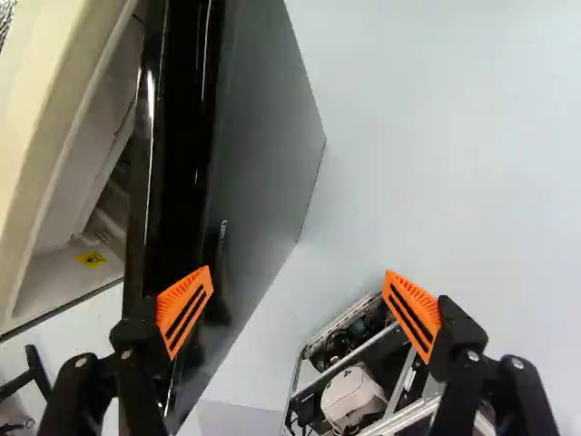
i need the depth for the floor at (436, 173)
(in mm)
816 mm.
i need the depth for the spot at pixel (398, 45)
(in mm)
748 mm.
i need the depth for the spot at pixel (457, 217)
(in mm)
835 mm.
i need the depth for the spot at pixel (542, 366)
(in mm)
894 mm.
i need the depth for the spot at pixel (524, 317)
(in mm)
866 mm.
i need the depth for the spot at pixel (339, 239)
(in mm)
936 mm.
